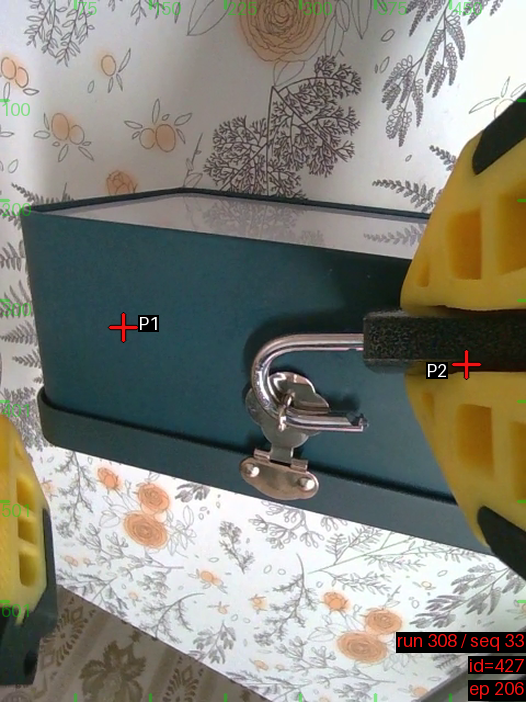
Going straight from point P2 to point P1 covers nine centimetres.
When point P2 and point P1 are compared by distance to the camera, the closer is point P2.
